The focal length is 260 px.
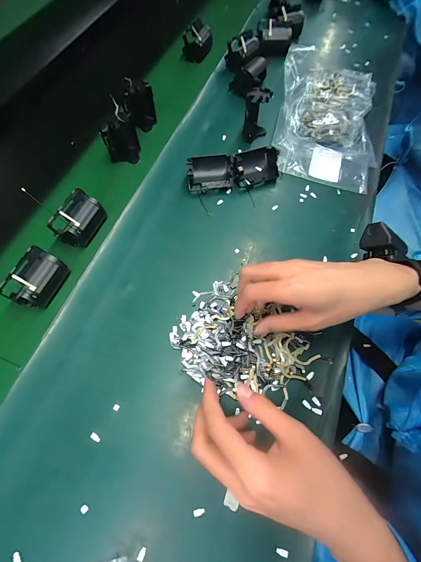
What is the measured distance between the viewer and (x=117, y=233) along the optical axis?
38.2 cm

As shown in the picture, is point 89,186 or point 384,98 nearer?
point 89,186

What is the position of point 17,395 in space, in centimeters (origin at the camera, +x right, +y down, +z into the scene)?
(-21.4, 12.7, 29.3)

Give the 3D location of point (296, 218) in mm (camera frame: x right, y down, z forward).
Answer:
(135, -98, 416)

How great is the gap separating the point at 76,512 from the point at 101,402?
0.329 feet

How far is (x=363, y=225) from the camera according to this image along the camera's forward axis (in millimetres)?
410

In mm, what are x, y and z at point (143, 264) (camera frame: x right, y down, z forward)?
(-93, -24, 369)

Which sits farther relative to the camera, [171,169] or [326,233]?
[171,169]

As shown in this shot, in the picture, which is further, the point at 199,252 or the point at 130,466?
the point at 199,252

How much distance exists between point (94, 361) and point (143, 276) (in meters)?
0.12

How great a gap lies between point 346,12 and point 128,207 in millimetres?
967

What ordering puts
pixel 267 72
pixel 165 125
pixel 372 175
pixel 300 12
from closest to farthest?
1. pixel 372 175
2. pixel 267 72
3. pixel 300 12
4. pixel 165 125

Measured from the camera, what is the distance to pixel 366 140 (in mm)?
473

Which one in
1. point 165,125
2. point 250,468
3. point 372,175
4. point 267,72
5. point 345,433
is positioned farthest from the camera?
point 165,125

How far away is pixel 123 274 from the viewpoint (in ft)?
1.19

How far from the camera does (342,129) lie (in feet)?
1.56

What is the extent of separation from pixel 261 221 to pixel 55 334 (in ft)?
1.07

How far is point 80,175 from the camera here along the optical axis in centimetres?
43.8

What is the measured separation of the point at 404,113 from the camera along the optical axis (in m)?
0.83

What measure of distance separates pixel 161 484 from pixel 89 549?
8.1cm

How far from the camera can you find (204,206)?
0.42m

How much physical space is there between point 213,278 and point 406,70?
0.97 m

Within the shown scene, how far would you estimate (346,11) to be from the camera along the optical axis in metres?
0.79
